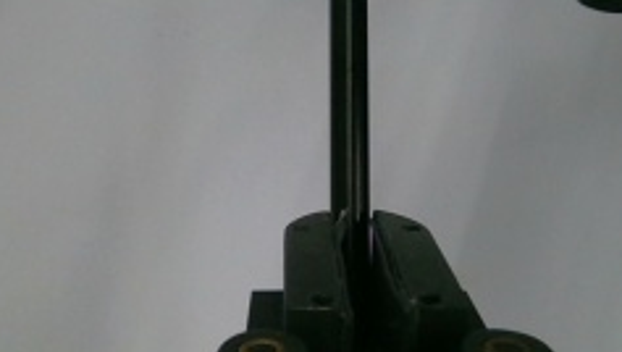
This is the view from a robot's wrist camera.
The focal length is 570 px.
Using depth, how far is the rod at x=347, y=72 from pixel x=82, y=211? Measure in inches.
It comes to 5.2 in.

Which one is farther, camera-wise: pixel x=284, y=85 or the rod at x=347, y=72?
Pixel x=284, y=85 lies farther out.

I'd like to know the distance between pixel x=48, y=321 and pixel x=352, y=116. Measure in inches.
About 5.4 in, straight-line.

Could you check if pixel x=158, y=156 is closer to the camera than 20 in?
yep

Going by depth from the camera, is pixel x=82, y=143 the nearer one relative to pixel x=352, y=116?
nope

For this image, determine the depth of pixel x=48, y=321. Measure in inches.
7.0 in, roughly.

